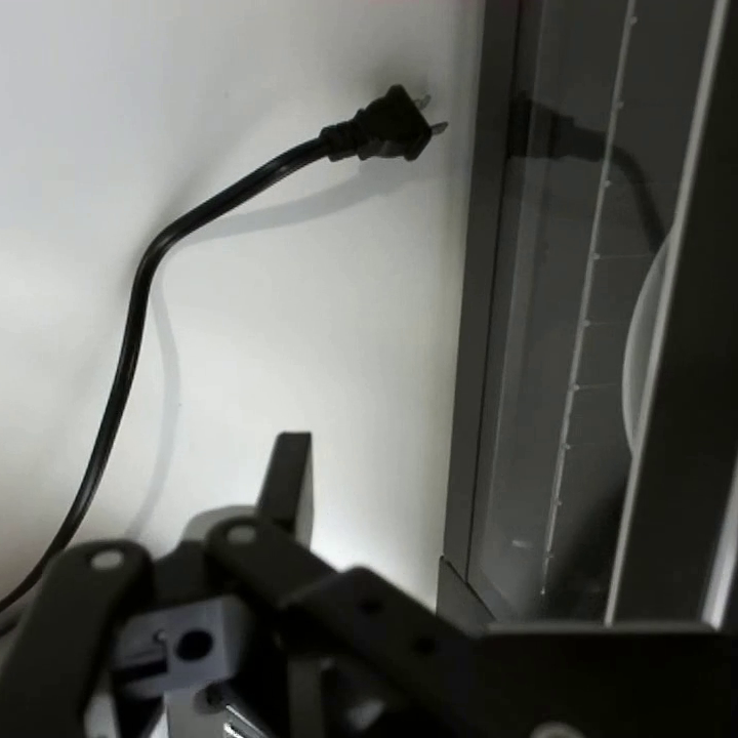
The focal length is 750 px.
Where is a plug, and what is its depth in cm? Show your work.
Position in the image: (385, 131)
Edge pixels: (366, 106), (397, 157)
Span in the image = √((397 - 366)² + (157 - 106)²) = 60 px
Real span ≈ 2.2 cm
Depth = focal length × real span / span in the image = 750 × 2.2 / 60 = 27.5 cm
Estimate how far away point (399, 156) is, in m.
0.287
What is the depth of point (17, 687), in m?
0.085
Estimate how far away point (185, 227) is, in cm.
28.4
